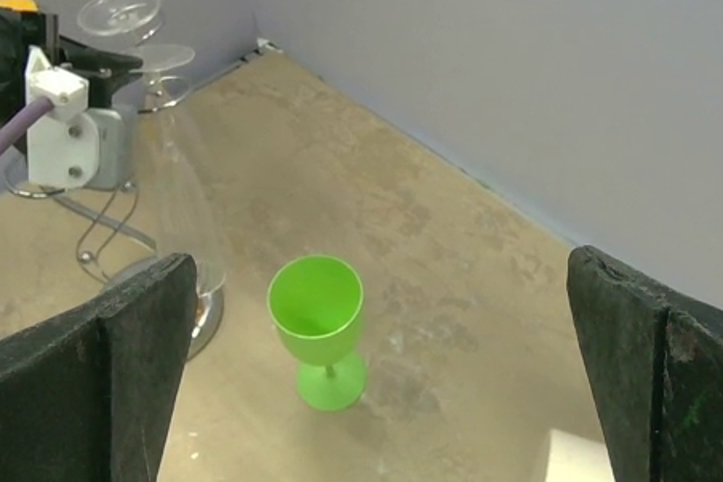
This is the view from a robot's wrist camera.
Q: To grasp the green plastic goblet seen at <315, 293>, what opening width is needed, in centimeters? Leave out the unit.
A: 6.8
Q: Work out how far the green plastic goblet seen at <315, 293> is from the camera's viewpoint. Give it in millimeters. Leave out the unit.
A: 593
